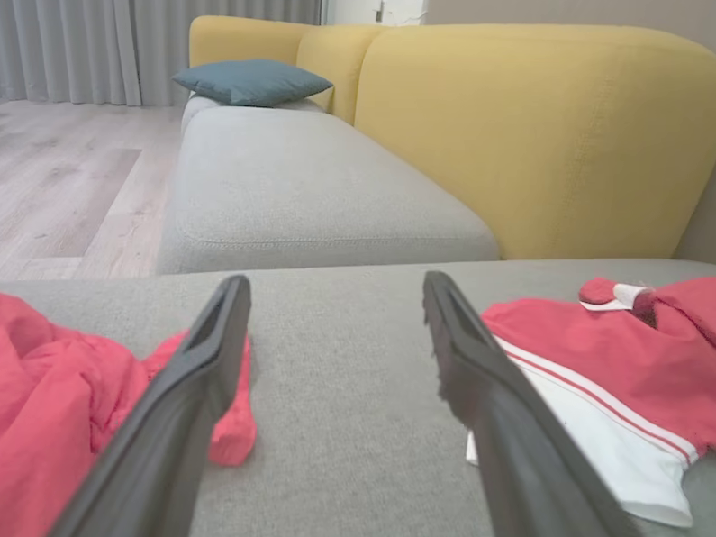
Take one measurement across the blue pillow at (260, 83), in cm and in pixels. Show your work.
True size ≈ 62.3 cm
Endpoints: (177, 83), (330, 83)
Size in pixels = 330 - 177 = 153 px
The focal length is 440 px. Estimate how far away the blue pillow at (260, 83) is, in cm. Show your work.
Distance from the camera = focal length × true size / size in pixels = 440 × 62.3 / 153 = 179.2 cm
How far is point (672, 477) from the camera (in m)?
0.267
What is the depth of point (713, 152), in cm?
71.1
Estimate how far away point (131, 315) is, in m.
0.389
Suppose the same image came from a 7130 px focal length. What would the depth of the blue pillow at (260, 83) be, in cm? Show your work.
Distance from the camera = focal length × true size / size in pixels = 7130 × 62.3 / 153 = 2903.3 cm
